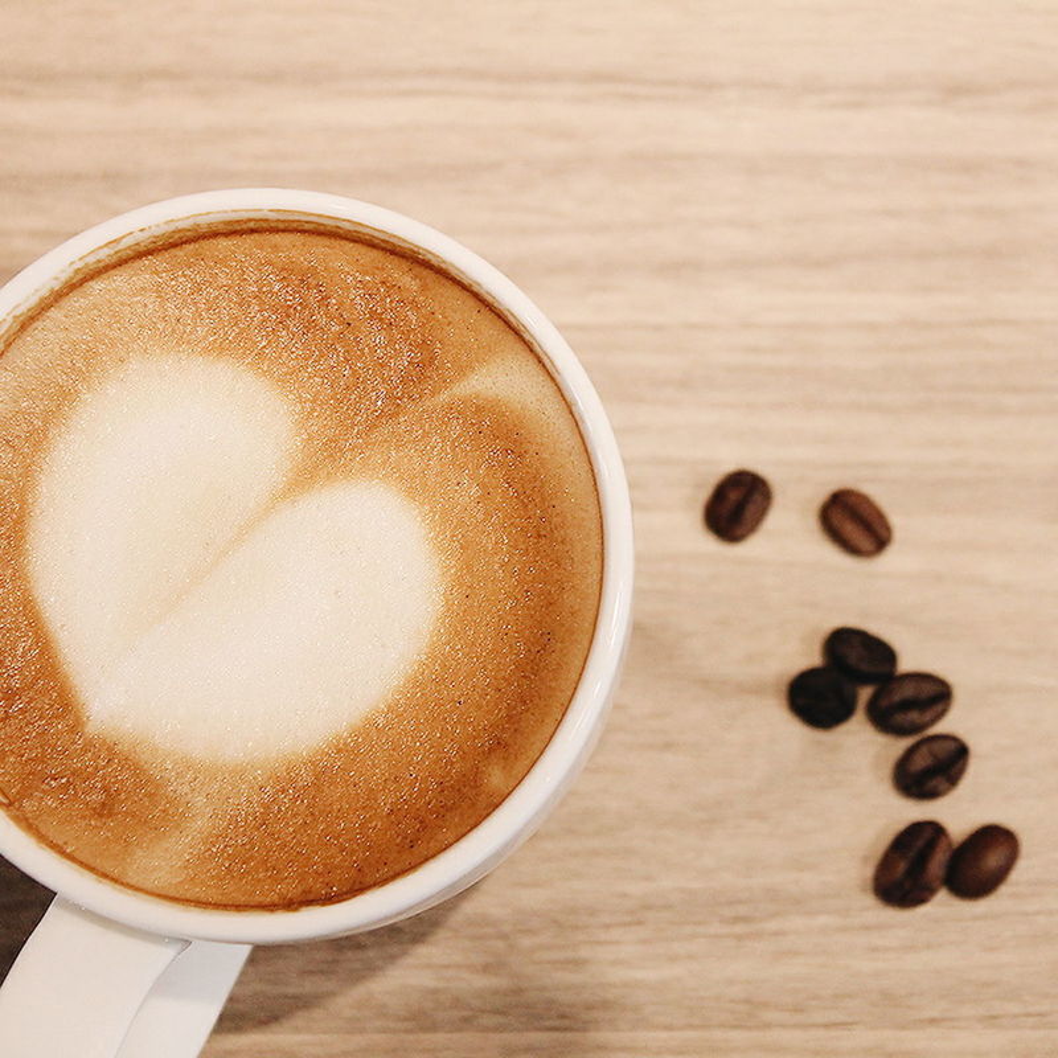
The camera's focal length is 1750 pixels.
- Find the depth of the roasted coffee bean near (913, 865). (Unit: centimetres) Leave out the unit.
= 21.3
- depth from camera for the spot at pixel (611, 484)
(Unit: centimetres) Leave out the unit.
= 17.8
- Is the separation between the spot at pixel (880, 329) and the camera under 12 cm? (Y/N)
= N
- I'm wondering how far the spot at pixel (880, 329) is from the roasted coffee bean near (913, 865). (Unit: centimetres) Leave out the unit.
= 6.7
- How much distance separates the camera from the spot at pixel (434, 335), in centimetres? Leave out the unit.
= 18.3
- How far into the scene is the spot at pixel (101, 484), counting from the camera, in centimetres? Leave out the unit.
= 18.1
